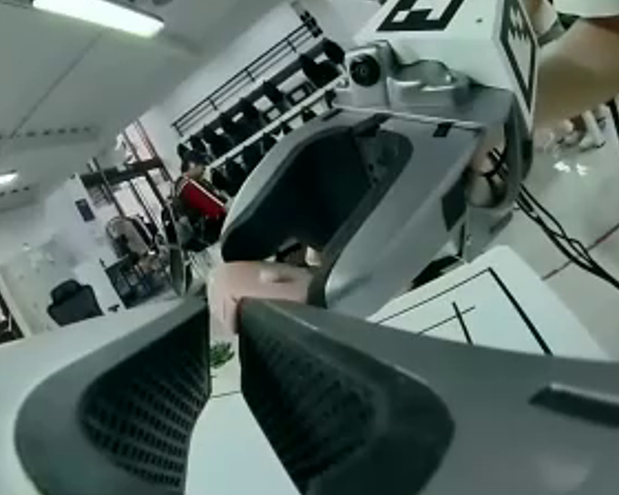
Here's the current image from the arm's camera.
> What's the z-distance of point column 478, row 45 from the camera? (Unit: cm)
12.9 centimetres
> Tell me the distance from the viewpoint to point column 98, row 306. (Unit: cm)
314.8 centimetres
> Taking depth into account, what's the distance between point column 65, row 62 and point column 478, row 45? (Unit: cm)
331.5 centimetres
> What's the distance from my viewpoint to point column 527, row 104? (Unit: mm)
155 millimetres
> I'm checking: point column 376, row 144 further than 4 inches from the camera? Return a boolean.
True
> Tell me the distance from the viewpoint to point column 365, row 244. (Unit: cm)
13.1 centimetres
